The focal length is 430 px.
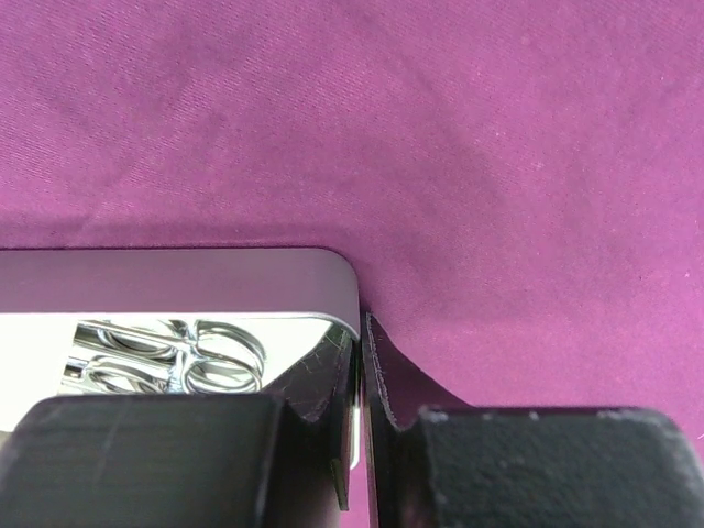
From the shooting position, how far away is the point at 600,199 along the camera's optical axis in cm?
12.4

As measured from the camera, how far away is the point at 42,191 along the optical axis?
0.377 ft

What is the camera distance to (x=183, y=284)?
0.119m

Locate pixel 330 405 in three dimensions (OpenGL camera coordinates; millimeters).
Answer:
(-5, -23, -75)

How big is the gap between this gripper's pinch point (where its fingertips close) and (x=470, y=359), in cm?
5.1

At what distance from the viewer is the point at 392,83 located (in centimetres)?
10.2

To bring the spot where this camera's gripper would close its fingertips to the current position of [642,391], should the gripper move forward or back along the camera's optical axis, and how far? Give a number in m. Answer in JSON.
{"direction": "forward", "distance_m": 0.037}

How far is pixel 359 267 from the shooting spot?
136 millimetres

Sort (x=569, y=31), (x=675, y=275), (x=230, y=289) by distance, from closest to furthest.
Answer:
1. (x=569, y=31)
2. (x=230, y=289)
3. (x=675, y=275)

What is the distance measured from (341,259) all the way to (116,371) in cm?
9.1

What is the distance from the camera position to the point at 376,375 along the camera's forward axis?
0.091 meters

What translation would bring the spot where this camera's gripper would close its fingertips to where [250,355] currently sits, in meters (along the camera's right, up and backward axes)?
(-0.037, -0.012, -0.002)

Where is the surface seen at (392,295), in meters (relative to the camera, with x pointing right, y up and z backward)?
(0.010, -0.008, -0.145)

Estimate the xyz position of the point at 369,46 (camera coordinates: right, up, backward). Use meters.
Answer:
(0.002, 0.050, -0.096)

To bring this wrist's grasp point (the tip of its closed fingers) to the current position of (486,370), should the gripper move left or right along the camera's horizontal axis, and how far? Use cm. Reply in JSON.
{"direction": "right", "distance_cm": 5.2}

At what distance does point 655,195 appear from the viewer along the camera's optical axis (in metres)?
0.124

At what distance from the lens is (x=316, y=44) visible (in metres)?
0.096

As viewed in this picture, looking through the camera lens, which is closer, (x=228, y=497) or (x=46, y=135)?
(x=228, y=497)

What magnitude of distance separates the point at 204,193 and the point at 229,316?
0.113 ft

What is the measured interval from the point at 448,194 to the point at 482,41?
3.9 cm

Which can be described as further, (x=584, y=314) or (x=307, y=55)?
(x=584, y=314)

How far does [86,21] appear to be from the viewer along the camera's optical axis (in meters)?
0.091

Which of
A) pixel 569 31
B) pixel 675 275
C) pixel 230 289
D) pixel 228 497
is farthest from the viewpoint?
pixel 675 275

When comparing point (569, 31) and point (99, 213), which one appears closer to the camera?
point (569, 31)

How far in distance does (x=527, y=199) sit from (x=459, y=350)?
2.60 inches

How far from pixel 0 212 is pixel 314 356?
9.7 cm

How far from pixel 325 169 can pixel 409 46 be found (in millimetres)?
36
